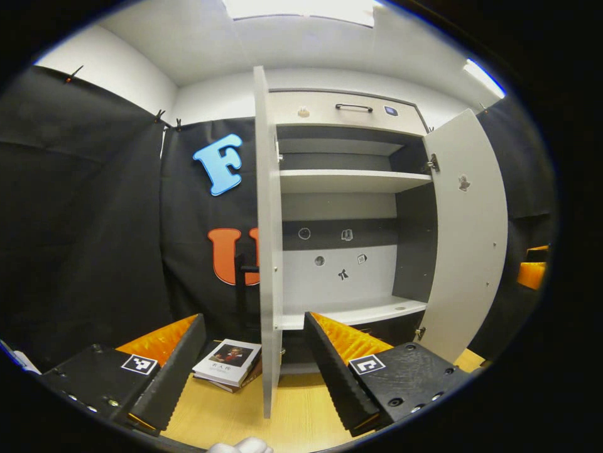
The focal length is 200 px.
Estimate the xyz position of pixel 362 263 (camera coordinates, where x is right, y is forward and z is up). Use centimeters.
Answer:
(21.3, 66.3, -14.2)

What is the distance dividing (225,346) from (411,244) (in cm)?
70.6

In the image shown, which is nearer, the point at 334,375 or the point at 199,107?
the point at 334,375

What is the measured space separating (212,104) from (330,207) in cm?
131.7

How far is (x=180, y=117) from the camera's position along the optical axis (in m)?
1.128

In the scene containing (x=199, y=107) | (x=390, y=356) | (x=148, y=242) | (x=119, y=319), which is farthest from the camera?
(x=199, y=107)

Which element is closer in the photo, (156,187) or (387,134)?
(387,134)

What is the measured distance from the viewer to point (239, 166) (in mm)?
816

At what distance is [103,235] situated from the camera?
0.447m

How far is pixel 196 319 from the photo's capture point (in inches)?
4.73

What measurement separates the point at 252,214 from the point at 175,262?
418 mm

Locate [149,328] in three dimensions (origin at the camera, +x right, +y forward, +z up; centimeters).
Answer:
(-63.6, 58.4, -51.8)

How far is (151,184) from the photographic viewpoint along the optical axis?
70.3 cm

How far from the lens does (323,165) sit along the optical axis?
65.2 cm

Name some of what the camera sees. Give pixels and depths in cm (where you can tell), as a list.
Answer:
- shoe cabinet (343, 182): 47.8 cm
- wooden floor (224, 414)
- book (230, 362): 43.1 cm

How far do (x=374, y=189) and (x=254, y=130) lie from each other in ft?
2.101

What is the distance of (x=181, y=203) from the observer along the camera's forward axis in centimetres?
76.6

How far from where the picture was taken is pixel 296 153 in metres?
0.639
